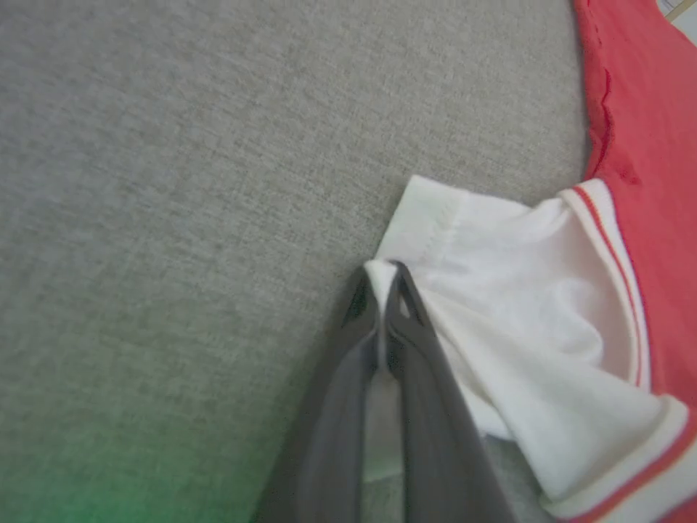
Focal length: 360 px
How far is the point at column 297, row 110 to the point at column 259, row 221 (centimetres)?
Answer:
3.3 cm
When you look at this picture and think about how far things are from the camera, which would you say is nearer, the point at column 418, row 173 or the point at column 677, row 349?
Answer:
the point at column 418, row 173
Out of the point at column 668, row 344 and the point at column 475, row 299, which one is the farther away?
Answer:
the point at column 668, row 344
What distance is the point at column 259, row 221 from the camera at (centimetres)?
Answer:
8.6 cm
How much distance separates the camera from the point at column 339, row 280 (centimetres)?
Answer:
8.9 cm
I want to know how far the point at column 297, row 110 is from the camera. Report lengths in centimetres.
Answer:
9.5 cm
